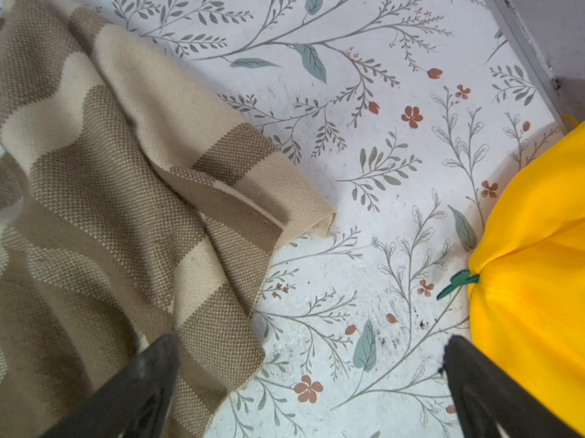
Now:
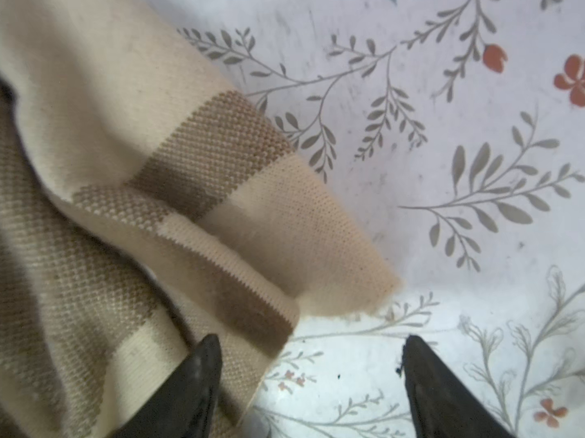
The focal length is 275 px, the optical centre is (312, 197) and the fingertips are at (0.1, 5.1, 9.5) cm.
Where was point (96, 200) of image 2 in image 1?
[181, 171]
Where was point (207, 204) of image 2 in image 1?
[233, 179]
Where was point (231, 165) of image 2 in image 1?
[248, 157]
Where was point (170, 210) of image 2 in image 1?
[216, 179]
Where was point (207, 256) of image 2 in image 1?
[238, 197]
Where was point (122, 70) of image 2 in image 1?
[188, 113]
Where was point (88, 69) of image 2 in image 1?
[167, 112]
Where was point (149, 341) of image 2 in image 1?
[202, 251]
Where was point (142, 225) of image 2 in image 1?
[205, 183]
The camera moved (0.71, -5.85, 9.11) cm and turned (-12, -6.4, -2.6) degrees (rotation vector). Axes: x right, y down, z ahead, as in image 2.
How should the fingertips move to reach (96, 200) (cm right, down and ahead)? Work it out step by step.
Same point in image 1: (181, 171)
Lens distortion: small
With the camera's turn undone = (181, 171) rotated by (12, 6.4, 2.6) degrees = (215, 108)
Disparity in x = 215 - 96 = 119 px
Pixels from centre = 215 - 312 = -97 px
Depth = (focal length · move right - pixels from centre · move ahead) / disparity = (275 · 0.71 - (-97) · 9.11) / 119 = (195.25 - (-883.67)) / 119 = 1078.92 / 119 = 9.1 cm
Right of the camera = (x - centre x) · depth / focal length = (96 - 312) · 9.1 / 275 = -7.1 cm
Down from the camera = (y - centre y) · depth / focal length = (200 - 197) · 9.1 / 275 = 0.1 cm
From the fingertips = (right, down, depth) - fingertips = (-7.1, 0.1, 9.1) - (0.1, 5.1, 9.5) = (-7.2, -5.0, -0.4) cm
If I closed now, would that point be between the fingertips? no
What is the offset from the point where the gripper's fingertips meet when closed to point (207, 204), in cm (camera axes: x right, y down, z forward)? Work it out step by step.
Same point in image 1: (233, 179)
Lens distortion: small
With the camera's turn undone = (233, 179) rotated by (12, 6.4, 2.6) degrees = (265, 118)
Disparity in y = 118 - 204 = -86 px
Pixels from centre = 118 - 197 = -79 px
Depth = (focal length · move down - pixels from centre · move ahead) / disparity = (275 · (-5.85) - (-79) · 9.11) / (-86) = (-1608.75 - (-719.69)) / (-86) = -889.06 / (-86) = 10.3 cm
Right of the camera = (x - centre x) · depth / focal length = (207 - 312) · 10.3 / 275 = -3.9 cm
Down from the camera = (y - centre y) · depth / focal length = (204 - 197) · 10.3 / 275 = 0.3 cm
From the fingertips = (right, down, depth) - fingertips = (-3.9, 0.3, 10.3) - (0.1, 5.1, 9.5) = (-4.0, -4.8, 0.8) cm
If I closed now, would that point be between the fingertips? no
